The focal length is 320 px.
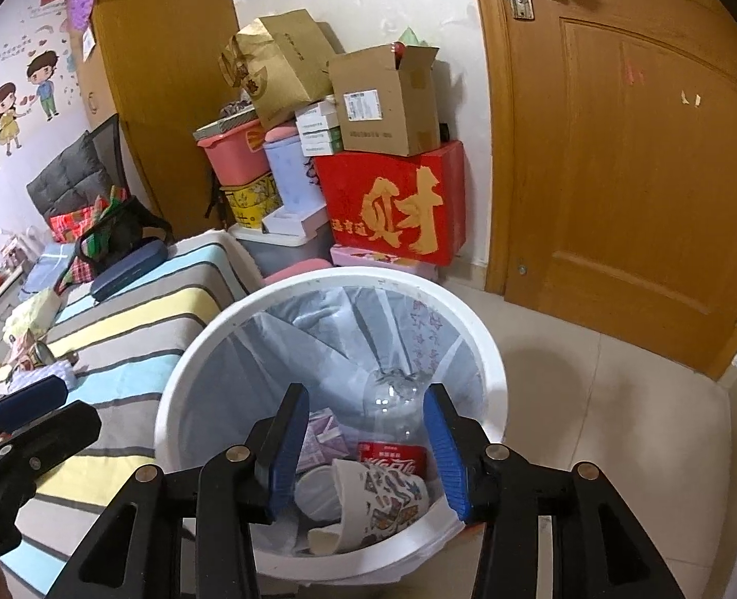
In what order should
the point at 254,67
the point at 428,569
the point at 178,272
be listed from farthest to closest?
1. the point at 254,67
2. the point at 428,569
3. the point at 178,272

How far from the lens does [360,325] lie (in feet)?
0.96

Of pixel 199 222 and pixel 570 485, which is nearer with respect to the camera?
pixel 570 485

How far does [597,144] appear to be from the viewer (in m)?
0.49

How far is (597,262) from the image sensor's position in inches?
25.87

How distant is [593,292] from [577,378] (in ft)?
0.78

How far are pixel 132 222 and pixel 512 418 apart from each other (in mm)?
1181

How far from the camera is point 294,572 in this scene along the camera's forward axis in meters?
0.10

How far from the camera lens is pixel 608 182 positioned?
20.75 inches

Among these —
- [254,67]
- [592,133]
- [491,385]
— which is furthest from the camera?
[254,67]

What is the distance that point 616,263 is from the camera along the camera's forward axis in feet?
2.03

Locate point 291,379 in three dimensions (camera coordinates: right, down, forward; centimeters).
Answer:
(-7.6, 7.9, 30.2)

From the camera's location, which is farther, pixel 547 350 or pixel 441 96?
pixel 547 350

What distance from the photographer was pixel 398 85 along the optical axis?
54.4 centimetres

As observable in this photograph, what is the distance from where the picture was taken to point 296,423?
0.311 ft

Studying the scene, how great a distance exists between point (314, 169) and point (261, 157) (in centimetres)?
21.3

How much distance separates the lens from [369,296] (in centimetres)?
27.6

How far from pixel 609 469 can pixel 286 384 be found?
0.70 meters

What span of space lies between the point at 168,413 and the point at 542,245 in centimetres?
84.9

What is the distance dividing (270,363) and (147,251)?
0.937 feet

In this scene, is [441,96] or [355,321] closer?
[355,321]

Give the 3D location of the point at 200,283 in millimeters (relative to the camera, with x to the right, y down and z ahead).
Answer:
(-191, -20, 324)

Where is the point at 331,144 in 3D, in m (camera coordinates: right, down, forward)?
(-0.097, -0.415, 0.772)
